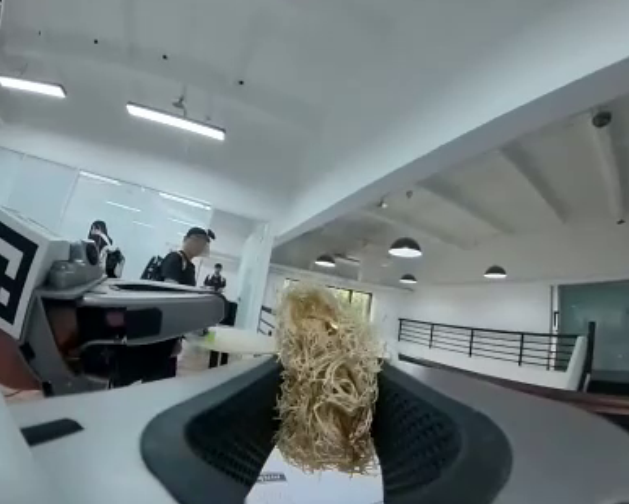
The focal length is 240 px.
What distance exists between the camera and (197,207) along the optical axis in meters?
3.575

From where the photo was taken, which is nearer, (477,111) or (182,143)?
(477,111)

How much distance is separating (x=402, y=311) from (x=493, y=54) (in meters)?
7.155

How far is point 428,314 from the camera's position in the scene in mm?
6458

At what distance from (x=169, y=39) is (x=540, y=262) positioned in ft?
24.477

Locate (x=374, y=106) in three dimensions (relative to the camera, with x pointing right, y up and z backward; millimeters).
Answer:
(537, 1328, -1992)

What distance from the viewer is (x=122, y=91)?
9.265 feet

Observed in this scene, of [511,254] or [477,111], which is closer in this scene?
[477,111]

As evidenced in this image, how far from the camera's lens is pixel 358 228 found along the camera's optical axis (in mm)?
5833

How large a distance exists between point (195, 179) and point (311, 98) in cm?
205.1

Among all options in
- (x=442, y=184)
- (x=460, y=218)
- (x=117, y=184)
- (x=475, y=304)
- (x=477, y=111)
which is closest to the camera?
(x=477, y=111)

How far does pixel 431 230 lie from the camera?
5379mm

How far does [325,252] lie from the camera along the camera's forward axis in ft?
20.778

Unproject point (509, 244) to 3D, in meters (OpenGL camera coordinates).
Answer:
(4.557, 0.140, -4.788)

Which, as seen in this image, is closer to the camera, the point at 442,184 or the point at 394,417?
the point at 394,417

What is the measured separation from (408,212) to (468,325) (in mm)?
3337

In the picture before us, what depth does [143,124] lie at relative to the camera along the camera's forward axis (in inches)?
121.76

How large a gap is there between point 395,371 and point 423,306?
24.335 feet

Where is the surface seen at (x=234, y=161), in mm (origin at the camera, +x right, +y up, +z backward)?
(-1265, 1411, -3658)

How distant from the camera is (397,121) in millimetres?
1654

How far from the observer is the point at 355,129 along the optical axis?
227.2 centimetres

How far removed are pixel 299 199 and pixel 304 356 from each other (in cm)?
343.5

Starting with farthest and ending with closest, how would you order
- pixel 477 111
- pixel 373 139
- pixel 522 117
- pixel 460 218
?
pixel 460 218 → pixel 373 139 → pixel 477 111 → pixel 522 117
